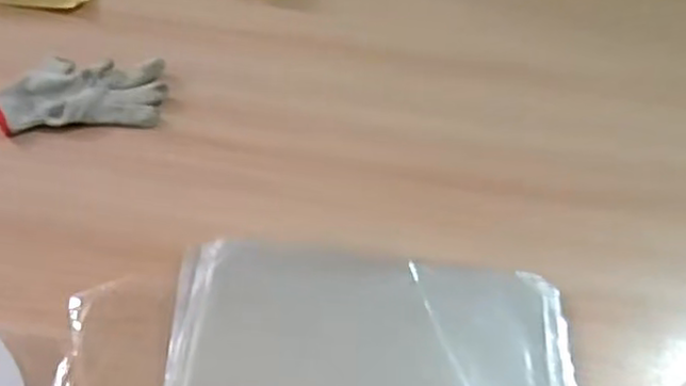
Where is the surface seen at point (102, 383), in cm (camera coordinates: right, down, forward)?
(-18.9, 15.0, 56.0)

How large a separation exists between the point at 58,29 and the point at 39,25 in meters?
0.02

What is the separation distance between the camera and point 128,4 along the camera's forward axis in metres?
0.90

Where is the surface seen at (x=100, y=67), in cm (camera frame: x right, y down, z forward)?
(-26.8, -13.9, 79.8)

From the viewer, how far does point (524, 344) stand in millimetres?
642

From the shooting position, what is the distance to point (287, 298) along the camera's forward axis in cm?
63.4

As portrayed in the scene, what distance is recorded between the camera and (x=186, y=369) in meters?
0.58

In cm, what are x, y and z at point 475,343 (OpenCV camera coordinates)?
(10.6, 12.5, 64.0)

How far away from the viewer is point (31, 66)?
79.3 cm

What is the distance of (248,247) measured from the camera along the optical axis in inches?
25.82

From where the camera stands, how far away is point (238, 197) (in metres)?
0.79

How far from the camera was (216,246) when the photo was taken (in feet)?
2.14

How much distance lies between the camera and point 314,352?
605 mm
